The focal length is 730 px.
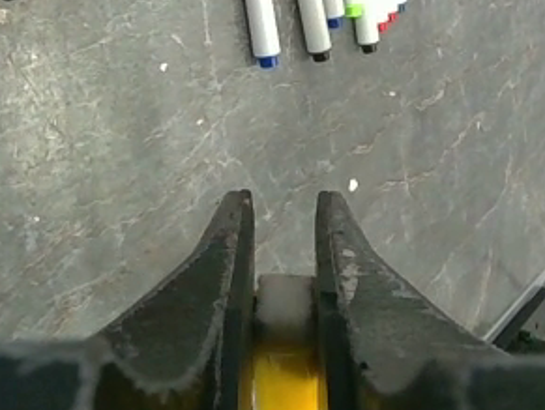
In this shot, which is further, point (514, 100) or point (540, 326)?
point (540, 326)

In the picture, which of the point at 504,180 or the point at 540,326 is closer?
the point at 504,180

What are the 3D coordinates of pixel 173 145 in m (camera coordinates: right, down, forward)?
(-0.033, -0.020, 0.245)

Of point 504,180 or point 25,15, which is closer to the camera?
point 25,15

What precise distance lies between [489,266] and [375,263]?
1.424ft

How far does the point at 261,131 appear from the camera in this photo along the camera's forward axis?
0.927 feet

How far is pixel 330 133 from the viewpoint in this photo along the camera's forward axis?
0.322 m

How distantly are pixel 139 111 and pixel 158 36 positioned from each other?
2.5cm

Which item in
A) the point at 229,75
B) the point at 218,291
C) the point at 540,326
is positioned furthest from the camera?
the point at 540,326

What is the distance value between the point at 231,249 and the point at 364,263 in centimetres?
1.9

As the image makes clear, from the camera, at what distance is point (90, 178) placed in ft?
0.718

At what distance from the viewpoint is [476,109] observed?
1.505ft

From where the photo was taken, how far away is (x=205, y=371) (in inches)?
2.51

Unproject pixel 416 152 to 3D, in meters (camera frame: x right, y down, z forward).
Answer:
(0.079, -0.029, 0.396)

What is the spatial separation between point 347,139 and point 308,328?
21.5cm

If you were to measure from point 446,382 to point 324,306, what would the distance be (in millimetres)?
54

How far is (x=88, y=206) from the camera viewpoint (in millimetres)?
220

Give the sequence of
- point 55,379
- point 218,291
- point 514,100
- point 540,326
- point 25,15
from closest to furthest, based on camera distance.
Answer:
1. point 55,379
2. point 218,291
3. point 25,15
4. point 514,100
5. point 540,326

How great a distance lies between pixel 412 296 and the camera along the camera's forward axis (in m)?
0.093

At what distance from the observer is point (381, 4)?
12.78 inches

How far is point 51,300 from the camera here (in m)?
0.215

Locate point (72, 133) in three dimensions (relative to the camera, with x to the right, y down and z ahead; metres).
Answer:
(-0.057, -0.021, 0.211)

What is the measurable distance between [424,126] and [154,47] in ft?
0.681
